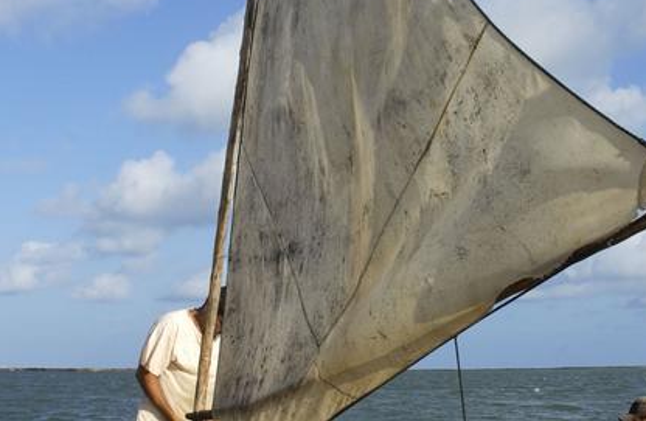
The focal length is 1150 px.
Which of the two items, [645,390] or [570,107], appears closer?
[570,107]

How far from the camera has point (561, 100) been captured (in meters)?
7.97

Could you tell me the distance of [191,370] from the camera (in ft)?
28.7

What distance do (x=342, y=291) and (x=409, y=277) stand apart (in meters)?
0.47

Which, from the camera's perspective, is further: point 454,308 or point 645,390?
point 645,390

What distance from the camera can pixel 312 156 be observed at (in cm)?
820

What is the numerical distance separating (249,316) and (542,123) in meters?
2.48

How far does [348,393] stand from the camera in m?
8.09

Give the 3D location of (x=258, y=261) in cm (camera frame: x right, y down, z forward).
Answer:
(-45, 36, 829)

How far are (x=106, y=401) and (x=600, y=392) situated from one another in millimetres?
30996

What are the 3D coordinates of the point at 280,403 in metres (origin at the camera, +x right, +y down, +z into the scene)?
(-0.29, 1.33, 8.13)

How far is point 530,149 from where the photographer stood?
26.3 ft

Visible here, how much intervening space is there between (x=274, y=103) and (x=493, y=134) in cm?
162

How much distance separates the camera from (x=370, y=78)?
26.7 feet

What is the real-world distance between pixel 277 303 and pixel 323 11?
2.13 metres

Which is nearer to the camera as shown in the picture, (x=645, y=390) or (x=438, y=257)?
(x=438, y=257)

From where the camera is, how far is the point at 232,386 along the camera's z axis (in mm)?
8272

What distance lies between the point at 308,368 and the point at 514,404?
152ft

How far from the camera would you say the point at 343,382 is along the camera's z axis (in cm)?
809

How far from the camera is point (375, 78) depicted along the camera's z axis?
8117 mm

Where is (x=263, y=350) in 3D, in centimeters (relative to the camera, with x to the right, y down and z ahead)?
(-41, 97, 813)
